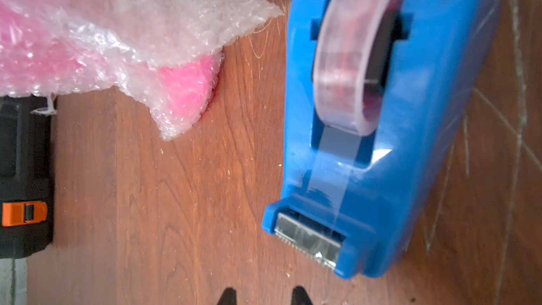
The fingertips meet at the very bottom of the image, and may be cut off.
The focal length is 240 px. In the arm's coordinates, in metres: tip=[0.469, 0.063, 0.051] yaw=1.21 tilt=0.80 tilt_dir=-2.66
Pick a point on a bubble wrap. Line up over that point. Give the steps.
Bubble wrap: at (44, 26)
Where the gripper would land: (308, 273)
Offset right in the picture ≈ -0.086 m
Offset up in the picture ≈ 0.110 m
Picture right, in the arm's axes = (cos(yaw), sin(yaw)) = (cos(1.21), sin(1.21)) = (0.353, 0.936)
Picture up, in the arm's axes = (-sin(yaw), cos(yaw)) = (-0.936, 0.353)
Move = offset right · picture right + offset up · picture up = -0.086 · (0.353, 0.936) + 0.110 · (-0.936, 0.353) = (-0.133, -0.042) m
Target = tip + move = (0.469, 0.063) + (-0.133, -0.042) = (0.336, 0.021) m
Length of the move = √((-0.133)² + (-0.042)²) = 0.139 m
Already lined up (within 0.02 m)? 0.139 ≥ 0.02, so no
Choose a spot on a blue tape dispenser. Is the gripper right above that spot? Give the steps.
Blue tape dispenser: at (393, 23)
Where the gripper would land: (308, 273)
Offset right in the picture ≈ 0.048 m
Offset up in the picture ≈ 0.083 m
Picture right, in the arm's axes = (cos(yaw), sin(yaw)) = (cos(1.21), sin(1.21)) = (0.353, 0.936)
Picture up, in the arm's axes = (-sin(yaw), cos(yaw)) = (-0.936, 0.353)
Move = offset right · picture right + offset up · picture up = 0.048 · (0.353, 0.936) + 0.083 · (-0.936, 0.353) = (-0.061, 0.074) m
Target = tip + move = (0.469, 0.063) + (-0.061, 0.074) = (0.408, 0.137) m
Length of the move = √((-0.061)² + 0.074²) = 0.096 m
Lined up (within 0.02 m)? 0.096 ≥ 0.02, so no
